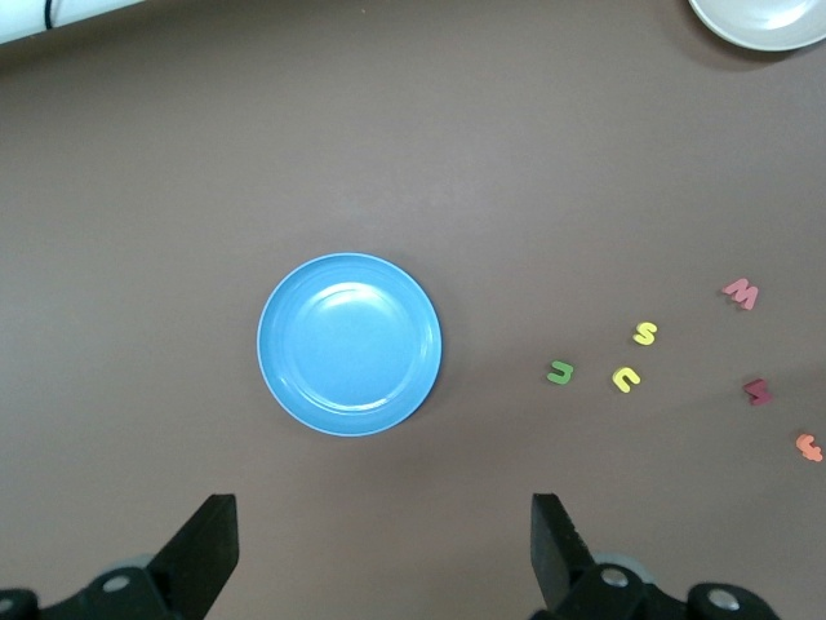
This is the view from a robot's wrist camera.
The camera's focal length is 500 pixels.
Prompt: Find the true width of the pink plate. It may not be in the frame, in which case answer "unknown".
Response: unknown

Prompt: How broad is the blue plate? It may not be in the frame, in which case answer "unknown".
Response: 200 mm.

